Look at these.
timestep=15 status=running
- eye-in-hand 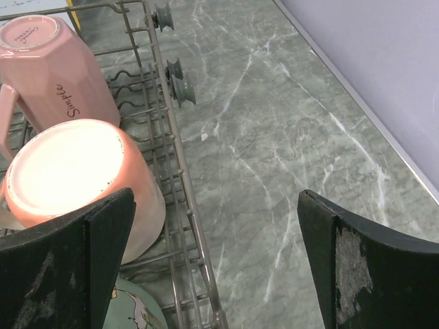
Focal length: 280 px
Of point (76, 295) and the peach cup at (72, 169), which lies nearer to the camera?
Point (76, 295).
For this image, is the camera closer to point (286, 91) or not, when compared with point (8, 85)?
No.
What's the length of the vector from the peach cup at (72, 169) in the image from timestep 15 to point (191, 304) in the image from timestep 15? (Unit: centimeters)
13.5 cm.
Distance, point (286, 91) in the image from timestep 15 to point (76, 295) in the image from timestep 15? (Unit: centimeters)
32.8 cm.
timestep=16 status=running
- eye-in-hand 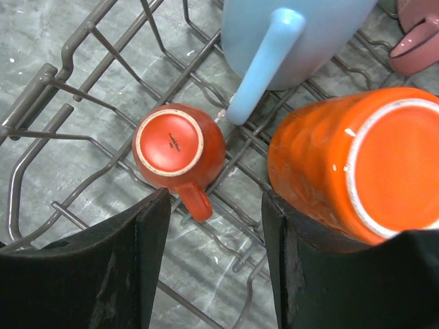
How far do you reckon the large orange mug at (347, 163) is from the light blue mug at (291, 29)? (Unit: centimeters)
6.5 cm.
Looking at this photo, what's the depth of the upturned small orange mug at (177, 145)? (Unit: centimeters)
15.6 cm.
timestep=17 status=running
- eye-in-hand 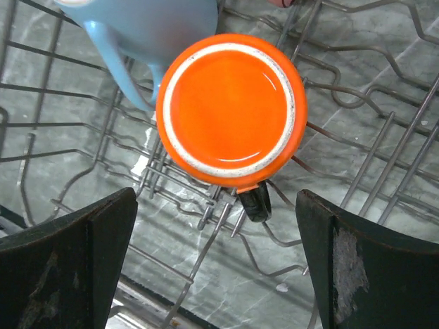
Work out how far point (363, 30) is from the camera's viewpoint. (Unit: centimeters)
20.4 cm.
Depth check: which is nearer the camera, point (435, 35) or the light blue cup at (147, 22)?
The light blue cup at (147, 22).
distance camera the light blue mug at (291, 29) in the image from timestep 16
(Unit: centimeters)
12.0 cm.
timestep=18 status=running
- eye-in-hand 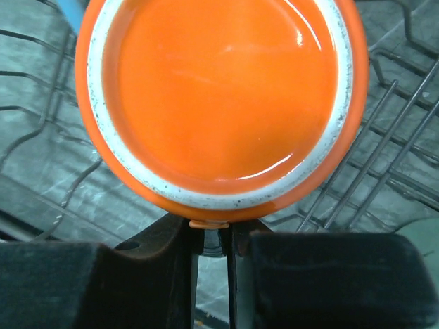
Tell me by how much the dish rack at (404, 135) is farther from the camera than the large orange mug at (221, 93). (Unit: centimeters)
10.4 cm.
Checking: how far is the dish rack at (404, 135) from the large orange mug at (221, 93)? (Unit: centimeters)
16.8 cm.
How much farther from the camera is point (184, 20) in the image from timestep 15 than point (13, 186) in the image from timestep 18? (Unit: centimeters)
19.6 cm.
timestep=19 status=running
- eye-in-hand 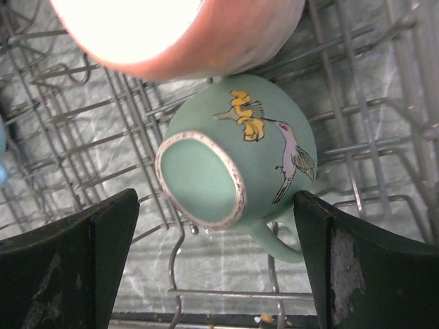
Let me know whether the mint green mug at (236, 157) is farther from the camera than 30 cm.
No.
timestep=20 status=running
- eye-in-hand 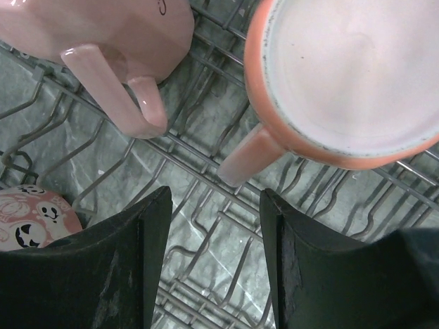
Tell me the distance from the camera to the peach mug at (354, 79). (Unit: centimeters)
9.1 cm.
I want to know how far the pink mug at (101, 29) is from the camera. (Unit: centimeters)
10.6 cm.
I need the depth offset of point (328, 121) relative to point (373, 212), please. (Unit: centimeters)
-10.0 cm.
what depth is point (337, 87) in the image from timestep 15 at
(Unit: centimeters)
35.7 cm.
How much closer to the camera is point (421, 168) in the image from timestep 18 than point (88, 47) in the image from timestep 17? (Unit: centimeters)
7.4 cm.
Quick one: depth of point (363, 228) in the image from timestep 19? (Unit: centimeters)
8.9 cm.
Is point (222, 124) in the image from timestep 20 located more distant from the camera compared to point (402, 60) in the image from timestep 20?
Yes.
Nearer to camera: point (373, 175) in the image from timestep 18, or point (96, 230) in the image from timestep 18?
Point (373, 175) in the image from timestep 18.
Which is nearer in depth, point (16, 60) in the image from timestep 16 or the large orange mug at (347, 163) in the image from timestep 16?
The large orange mug at (347, 163) in the image from timestep 16.
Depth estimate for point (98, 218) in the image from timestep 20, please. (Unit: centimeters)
23.2 cm.
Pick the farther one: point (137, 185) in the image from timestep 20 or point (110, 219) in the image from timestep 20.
Point (137, 185) in the image from timestep 20.
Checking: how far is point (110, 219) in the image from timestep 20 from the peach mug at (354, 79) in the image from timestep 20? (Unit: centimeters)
9.7 cm.
